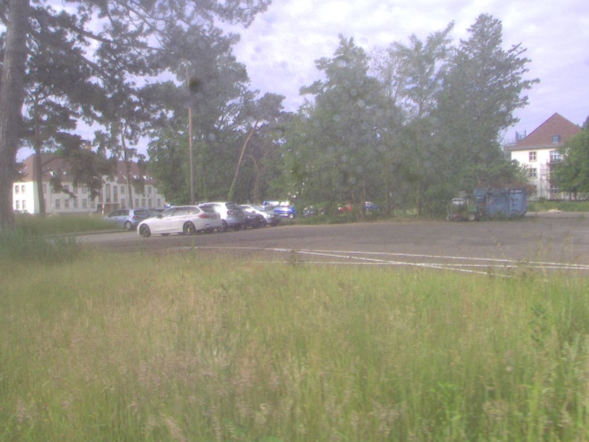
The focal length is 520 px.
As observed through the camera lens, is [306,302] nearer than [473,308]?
No

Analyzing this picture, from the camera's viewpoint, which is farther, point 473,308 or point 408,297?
point 408,297

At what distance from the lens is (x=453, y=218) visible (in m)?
28.9

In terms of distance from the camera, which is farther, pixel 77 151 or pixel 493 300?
pixel 77 151

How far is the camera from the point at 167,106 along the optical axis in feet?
56.6

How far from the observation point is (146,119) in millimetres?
17361

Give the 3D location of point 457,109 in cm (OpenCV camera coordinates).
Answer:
(891, -589, 2948)

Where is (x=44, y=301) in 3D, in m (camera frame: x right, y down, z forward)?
(-3.13, 0.97, 6.34)

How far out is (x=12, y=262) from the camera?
9416 mm

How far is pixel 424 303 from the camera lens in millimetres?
4937

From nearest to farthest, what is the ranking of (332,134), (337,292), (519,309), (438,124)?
(519,309), (337,292), (438,124), (332,134)

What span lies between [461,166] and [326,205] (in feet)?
27.3

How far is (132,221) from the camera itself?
3637cm

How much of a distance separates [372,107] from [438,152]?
175 inches

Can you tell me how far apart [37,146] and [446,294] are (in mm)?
38843

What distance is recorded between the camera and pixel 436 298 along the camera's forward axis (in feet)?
16.8

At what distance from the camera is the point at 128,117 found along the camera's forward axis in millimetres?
18501

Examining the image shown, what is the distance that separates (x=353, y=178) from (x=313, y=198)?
272cm

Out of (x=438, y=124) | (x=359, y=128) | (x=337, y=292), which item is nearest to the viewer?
(x=337, y=292)

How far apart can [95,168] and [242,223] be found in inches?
714

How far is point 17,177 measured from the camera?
12841 millimetres

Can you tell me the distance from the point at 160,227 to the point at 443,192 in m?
15.1

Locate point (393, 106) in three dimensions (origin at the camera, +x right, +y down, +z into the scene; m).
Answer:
(5.37, -6.00, 29.06)
